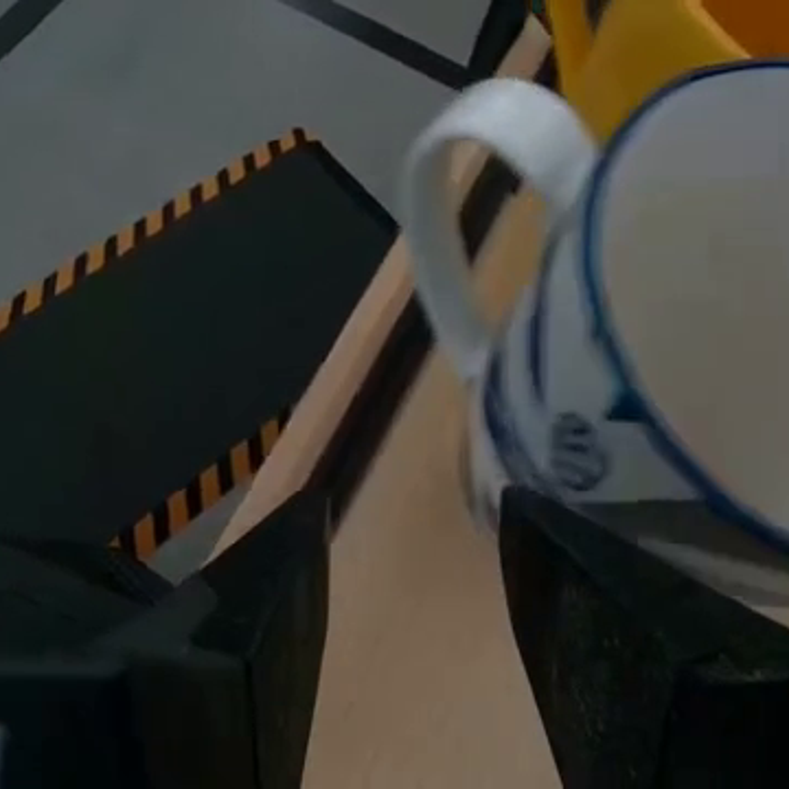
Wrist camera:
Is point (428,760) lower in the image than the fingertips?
yes
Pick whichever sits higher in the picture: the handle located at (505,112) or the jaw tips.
the handle located at (505,112)
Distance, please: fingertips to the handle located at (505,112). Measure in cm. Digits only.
7.0
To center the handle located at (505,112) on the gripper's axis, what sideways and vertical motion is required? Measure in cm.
1.4 right, 6.0 up
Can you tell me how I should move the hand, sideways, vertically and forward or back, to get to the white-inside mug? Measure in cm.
5.1 right, 2.6 up, 0.5 forward
